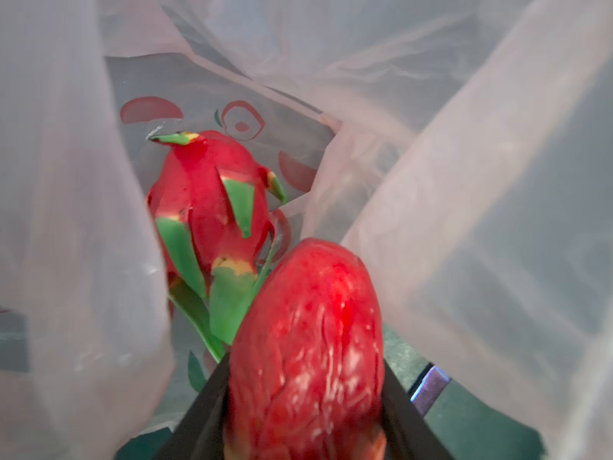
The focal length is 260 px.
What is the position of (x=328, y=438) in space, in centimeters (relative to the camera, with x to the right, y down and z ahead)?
(0.6, 5.2, 6.9)

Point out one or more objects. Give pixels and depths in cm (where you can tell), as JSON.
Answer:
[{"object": "red toy fruit", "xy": [307, 326], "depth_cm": 7.7}, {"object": "plastic bag", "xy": [33, 207]}, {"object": "red-green dragon fruit", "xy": [212, 207], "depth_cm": 16.4}]

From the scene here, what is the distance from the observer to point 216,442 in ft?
0.244

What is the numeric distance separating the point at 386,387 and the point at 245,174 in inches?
5.51

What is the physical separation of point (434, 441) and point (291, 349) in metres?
0.040

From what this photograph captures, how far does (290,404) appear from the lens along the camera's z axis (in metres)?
0.071

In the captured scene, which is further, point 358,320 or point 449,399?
point 449,399

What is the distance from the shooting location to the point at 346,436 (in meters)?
0.070

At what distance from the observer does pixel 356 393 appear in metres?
0.075

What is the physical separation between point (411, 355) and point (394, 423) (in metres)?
0.202

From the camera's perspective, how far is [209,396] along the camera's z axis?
76 millimetres

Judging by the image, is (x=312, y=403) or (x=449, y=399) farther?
(x=449, y=399)

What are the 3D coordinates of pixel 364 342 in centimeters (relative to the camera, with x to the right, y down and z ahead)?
(1.8, 3.2, 8.1)

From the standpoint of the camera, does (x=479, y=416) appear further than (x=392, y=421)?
Yes

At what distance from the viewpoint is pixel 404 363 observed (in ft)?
0.810

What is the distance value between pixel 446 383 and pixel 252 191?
0.242m

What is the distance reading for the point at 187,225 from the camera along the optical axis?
0.527 ft

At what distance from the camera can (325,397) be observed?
0.237 feet
